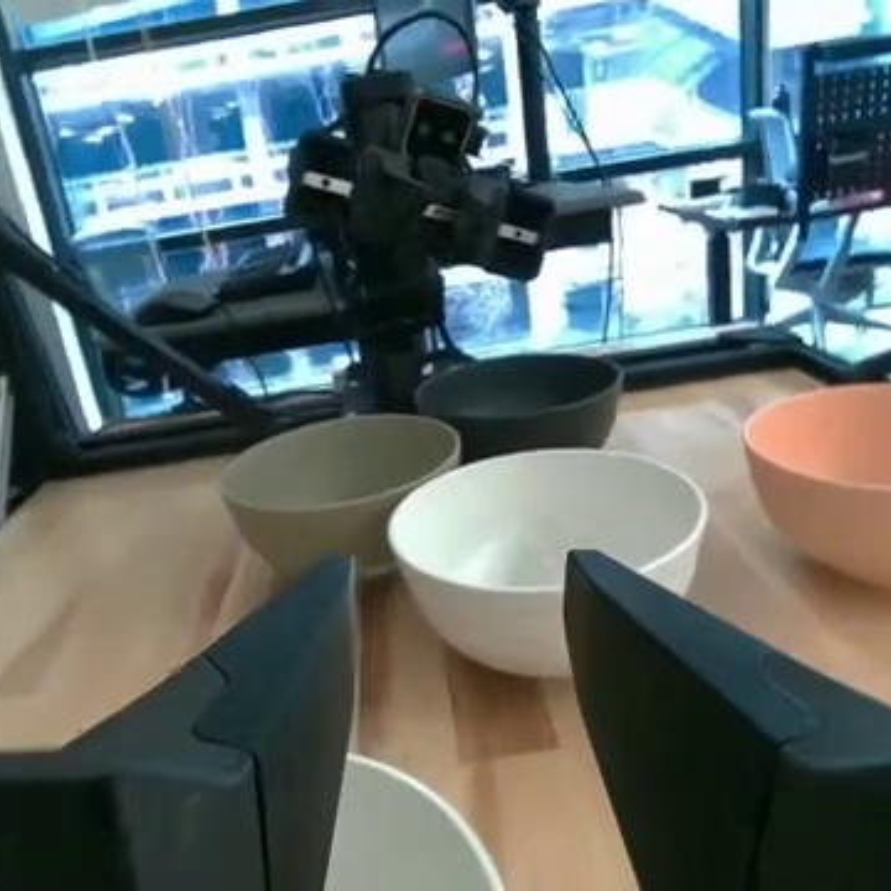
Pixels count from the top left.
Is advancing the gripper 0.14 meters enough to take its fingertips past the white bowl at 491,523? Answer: No
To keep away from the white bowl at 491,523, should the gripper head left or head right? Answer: Left
